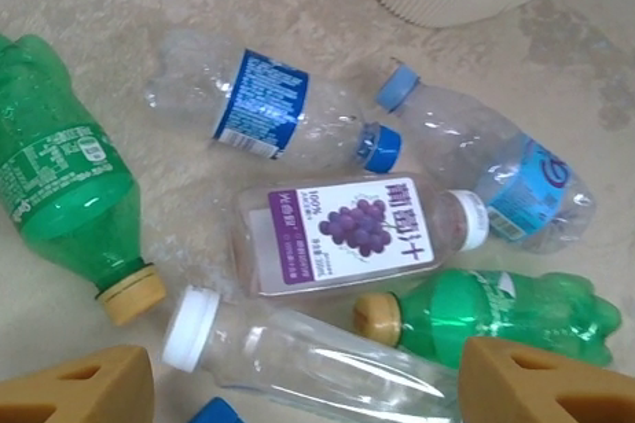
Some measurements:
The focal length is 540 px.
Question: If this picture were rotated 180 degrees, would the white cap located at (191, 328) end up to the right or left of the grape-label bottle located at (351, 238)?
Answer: right

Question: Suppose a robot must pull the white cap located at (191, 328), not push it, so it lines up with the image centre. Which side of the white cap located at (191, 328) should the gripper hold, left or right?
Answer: right

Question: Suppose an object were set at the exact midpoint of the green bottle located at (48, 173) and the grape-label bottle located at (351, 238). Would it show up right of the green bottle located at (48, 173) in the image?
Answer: yes

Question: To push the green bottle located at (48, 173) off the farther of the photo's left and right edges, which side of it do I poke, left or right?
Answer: left

